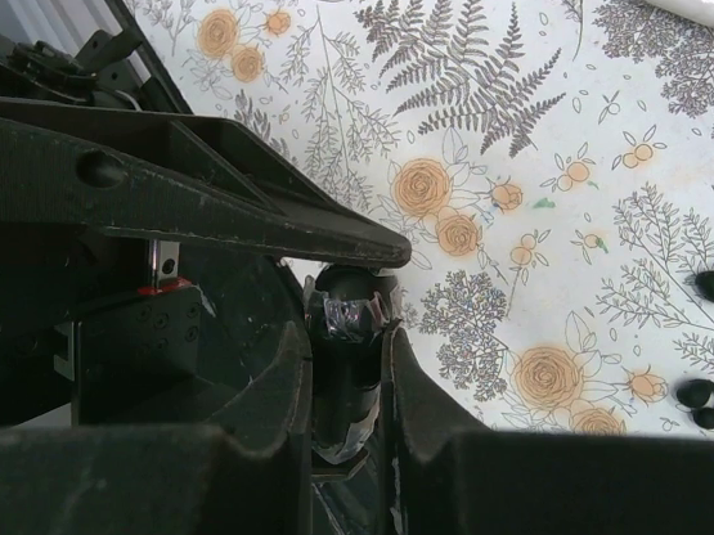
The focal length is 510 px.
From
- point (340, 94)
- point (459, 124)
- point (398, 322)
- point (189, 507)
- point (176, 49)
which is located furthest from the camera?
point (176, 49)

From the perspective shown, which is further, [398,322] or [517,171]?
[517,171]

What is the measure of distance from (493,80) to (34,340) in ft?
0.962

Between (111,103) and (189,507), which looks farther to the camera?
(111,103)

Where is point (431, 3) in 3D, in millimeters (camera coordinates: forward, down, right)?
(343, -180, 51)

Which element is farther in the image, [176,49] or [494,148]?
[176,49]

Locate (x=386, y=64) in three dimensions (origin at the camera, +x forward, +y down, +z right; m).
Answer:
(0.354, -0.142, 0.021)

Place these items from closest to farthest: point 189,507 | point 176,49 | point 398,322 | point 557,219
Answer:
point 189,507 → point 398,322 → point 557,219 → point 176,49

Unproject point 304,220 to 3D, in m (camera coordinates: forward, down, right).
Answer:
(0.132, -0.012, -0.014)

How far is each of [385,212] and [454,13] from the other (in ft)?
0.460

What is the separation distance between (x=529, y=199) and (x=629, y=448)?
0.999 feet

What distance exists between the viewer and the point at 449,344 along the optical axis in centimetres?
33.6

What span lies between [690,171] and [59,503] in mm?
337

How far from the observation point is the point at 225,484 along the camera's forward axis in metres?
0.043

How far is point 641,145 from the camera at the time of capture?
0.296 m

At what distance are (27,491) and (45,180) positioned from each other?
0.309 ft

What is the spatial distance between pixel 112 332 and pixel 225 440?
0.139 meters

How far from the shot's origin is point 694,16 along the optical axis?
0.276 m

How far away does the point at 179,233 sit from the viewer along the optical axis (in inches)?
4.77

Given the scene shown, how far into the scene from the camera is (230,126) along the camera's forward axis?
0.543 ft

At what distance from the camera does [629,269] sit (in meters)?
0.297

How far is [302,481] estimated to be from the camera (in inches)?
2.77

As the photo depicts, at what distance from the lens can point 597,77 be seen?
0.304 meters
